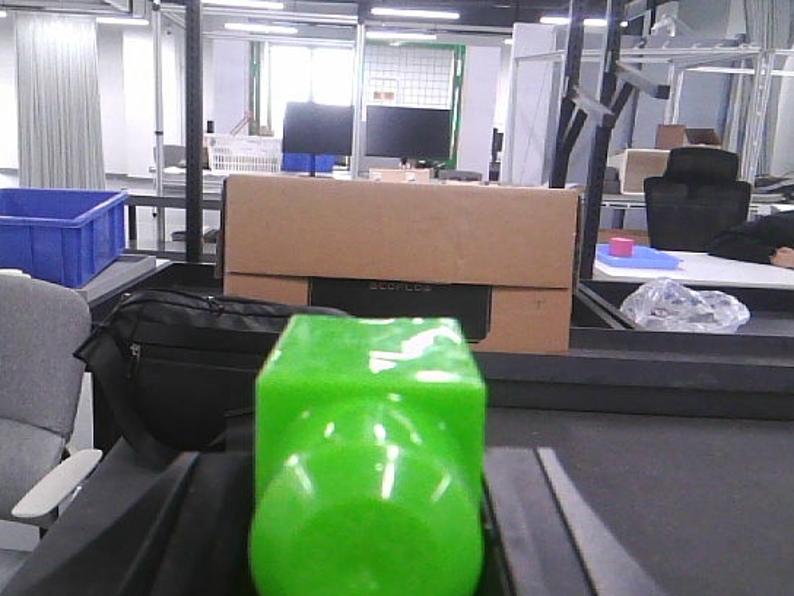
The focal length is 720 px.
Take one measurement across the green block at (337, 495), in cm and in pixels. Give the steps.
Physical span ≈ 2.7 cm
Opposite edges: (255, 494), (484, 498)
Span in pixels = √((484 - 255)² + (498 - 494)²) = 229 px
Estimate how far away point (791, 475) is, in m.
0.789
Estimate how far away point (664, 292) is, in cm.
169.6
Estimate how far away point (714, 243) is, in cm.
243.1
